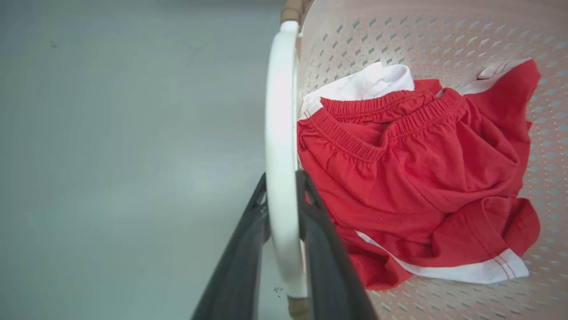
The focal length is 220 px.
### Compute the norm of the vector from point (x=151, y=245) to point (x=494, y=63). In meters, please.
0.395 m

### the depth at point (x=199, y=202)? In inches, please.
9.3 in

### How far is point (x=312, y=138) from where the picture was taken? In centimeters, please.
18.1 cm

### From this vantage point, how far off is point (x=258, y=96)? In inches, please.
9.9 in

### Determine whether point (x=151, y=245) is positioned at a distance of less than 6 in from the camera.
no

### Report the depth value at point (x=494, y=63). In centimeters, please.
19.7 cm

